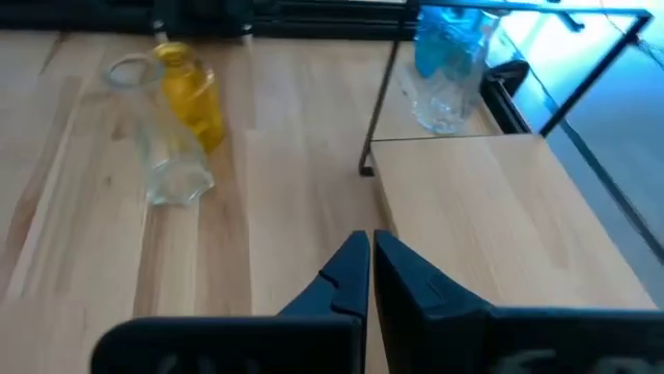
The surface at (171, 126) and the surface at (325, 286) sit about 24.2 cm from each other.
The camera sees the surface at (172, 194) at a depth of 31.1 cm.
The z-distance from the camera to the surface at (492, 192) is 31.1 cm.
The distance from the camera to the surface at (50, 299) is 25.0 cm.
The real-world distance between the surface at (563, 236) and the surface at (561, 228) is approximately 0.8 cm.
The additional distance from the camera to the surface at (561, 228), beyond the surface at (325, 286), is 23.1 cm.
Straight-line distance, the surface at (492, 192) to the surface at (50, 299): 37.2 cm.
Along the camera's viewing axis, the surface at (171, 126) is 26.2 cm out.
